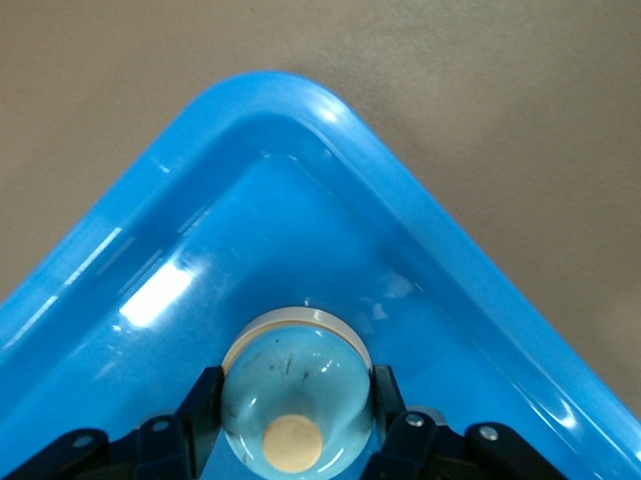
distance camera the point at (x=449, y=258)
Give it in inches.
5 inches.
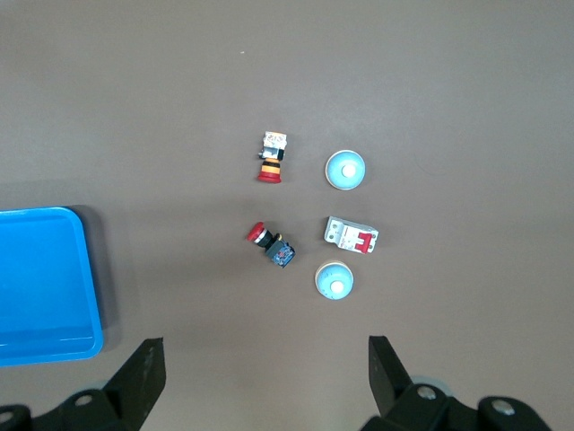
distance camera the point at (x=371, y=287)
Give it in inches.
24 inches.
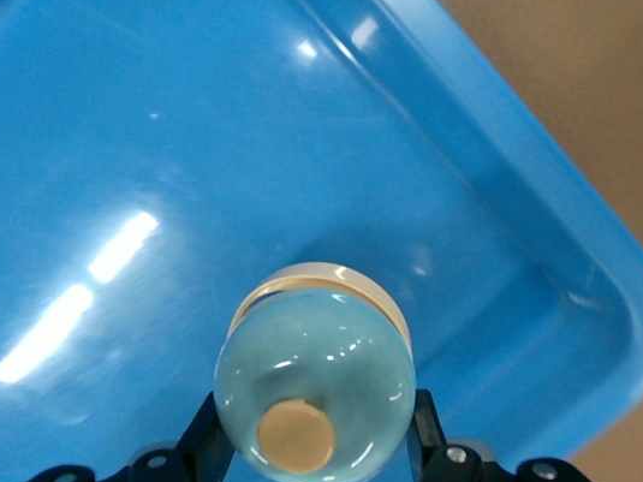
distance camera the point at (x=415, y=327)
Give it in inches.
7 inches.
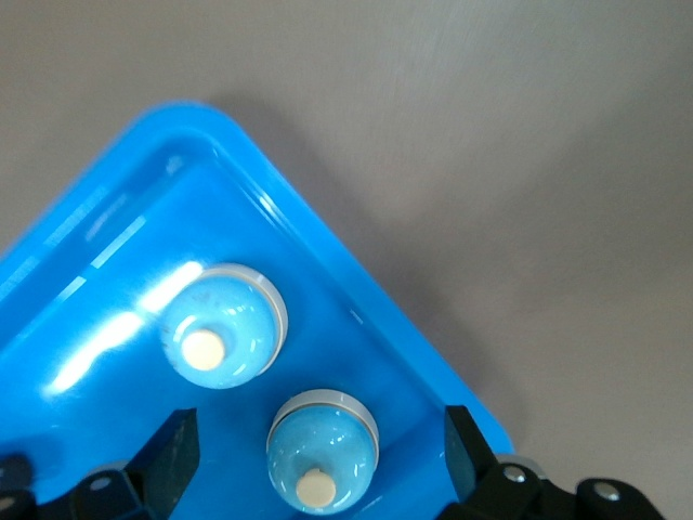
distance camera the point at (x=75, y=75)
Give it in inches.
9 inches.
